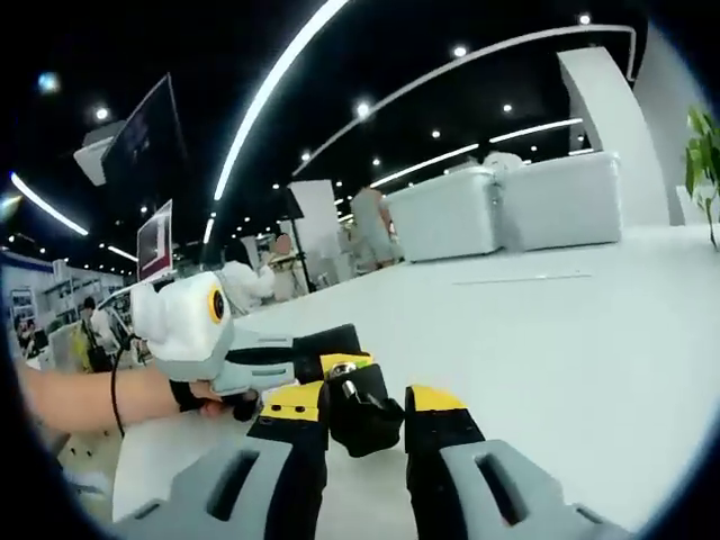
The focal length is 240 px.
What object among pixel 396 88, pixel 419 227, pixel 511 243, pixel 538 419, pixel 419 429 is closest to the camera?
pixel 419 429

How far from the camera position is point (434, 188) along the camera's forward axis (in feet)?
2.393

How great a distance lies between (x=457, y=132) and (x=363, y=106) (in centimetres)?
216.4

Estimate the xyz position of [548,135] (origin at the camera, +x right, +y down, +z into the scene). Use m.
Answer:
(3.839, -2.927, 3.420)

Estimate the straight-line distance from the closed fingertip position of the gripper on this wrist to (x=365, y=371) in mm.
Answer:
27

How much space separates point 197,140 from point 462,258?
3615mm

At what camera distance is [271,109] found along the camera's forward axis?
2508mm

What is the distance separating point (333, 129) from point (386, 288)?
12.328 feet

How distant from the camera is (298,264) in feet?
6.794

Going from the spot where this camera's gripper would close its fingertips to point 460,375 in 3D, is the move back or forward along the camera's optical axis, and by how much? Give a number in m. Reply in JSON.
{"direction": "forward", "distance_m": 0.042}

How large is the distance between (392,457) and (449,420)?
0.065 m

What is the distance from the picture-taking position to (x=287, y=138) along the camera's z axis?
329.7 centimetres

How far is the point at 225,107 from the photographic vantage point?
1.990 m

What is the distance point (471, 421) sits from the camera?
0.224ft

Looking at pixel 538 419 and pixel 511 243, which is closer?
pixel 538 419

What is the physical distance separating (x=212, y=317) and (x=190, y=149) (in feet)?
12.514

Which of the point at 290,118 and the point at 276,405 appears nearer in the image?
the point at 276,405

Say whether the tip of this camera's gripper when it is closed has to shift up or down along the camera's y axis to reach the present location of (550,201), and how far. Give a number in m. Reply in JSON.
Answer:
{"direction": "up", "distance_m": 0.244}

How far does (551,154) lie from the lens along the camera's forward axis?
12.085 ft

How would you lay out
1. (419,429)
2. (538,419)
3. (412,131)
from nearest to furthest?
1. (419,429)
2. (538,419)
3. (412,131)

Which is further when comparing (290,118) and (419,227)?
(290,118)

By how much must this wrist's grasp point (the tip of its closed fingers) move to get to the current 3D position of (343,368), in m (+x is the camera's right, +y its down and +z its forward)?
(-0.030, 0.012, 0.027)

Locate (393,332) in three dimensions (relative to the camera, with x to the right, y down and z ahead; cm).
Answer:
(2.9, 7.9, 29.8)

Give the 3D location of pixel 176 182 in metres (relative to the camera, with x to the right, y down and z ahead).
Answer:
(-3.400, -1.537, 2.886)

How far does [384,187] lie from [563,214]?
4924mm

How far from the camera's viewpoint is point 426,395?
0.087 meters

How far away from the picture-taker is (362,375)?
146 millimetres
